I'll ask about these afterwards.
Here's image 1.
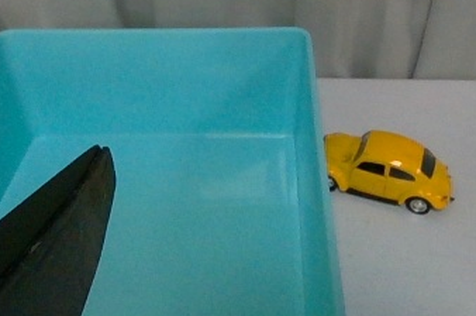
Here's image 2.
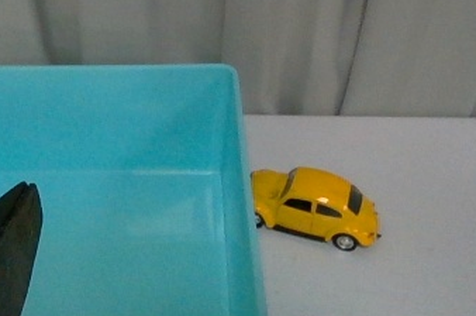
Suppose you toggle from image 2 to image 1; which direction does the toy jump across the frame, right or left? Right
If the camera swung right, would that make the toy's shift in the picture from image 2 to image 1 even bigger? No
